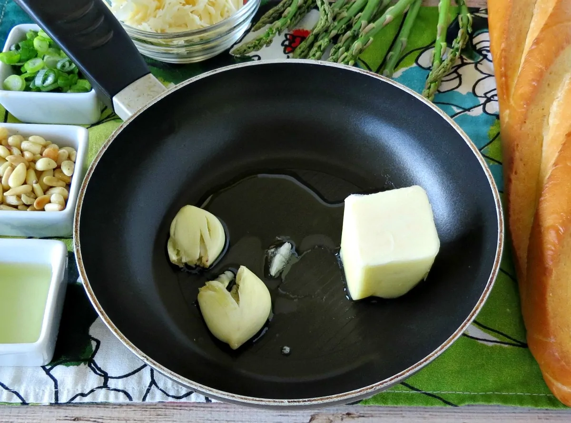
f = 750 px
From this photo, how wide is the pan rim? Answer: I'd put it at 0.182 m.
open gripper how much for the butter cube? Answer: roughly 0.045 m
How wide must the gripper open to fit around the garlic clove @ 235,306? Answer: Roughly 0.035 m.
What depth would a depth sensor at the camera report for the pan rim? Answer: I'd say 0.316 m.
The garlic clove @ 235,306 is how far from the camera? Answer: Estimated at 0.355 m.
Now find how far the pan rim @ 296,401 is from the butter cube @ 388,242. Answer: It's about 0.085 m.
